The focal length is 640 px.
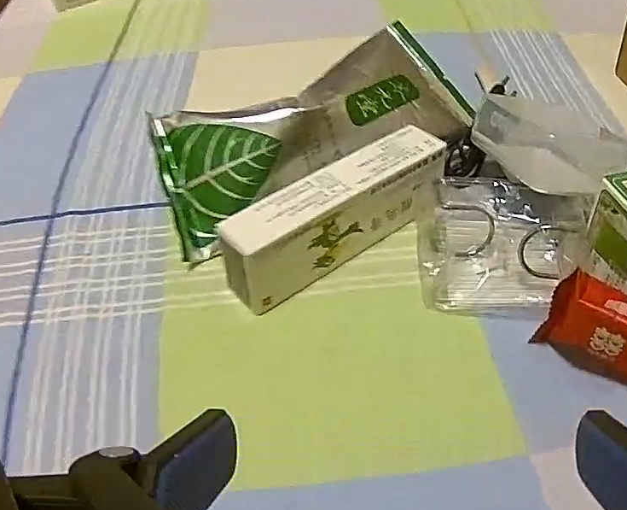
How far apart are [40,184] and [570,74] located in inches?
14.67

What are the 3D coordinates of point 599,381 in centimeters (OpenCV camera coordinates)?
(12.3, 5.5, 25.4)

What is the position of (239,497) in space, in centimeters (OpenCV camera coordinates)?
(-3.0, 9.1, 23.0)

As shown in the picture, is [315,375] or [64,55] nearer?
[315,375]

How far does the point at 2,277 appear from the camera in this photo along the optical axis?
1.033 ft

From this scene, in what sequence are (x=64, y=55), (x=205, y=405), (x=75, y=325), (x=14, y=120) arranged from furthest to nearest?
(x=64, y=55)
(x=14, y=120)
(x=75, y=325)
(x=205, y=405)

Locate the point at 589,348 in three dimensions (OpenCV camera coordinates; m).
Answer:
(0.114, 0.039, 0.246)

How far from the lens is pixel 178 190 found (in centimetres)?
31.7

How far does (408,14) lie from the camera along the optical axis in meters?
0.494

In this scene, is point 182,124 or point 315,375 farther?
point 182,124

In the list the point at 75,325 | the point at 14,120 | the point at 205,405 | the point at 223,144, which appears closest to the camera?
the point at 205,405

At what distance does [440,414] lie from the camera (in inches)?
9.85

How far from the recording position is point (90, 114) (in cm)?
41.2

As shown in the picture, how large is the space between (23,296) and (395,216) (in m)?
0.197

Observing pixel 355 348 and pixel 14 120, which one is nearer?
pixel 355 348

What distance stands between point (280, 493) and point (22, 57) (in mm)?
421

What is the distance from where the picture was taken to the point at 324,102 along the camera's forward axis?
324 mm

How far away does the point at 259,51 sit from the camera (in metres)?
0.457

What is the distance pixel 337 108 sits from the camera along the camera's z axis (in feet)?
1.064

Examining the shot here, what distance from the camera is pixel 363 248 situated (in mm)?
316

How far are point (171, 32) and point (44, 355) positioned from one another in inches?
12.07

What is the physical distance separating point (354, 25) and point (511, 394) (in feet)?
1.107

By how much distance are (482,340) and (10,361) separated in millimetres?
221
